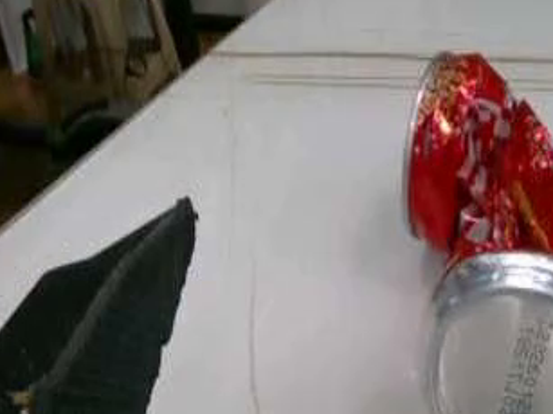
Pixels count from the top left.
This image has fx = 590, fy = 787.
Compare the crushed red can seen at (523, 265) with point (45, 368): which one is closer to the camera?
Point (45, 368)
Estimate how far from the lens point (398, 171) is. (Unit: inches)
10.1 in
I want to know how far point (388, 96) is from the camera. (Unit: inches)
12.2 in
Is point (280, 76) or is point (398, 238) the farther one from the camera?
Point (280, 76)
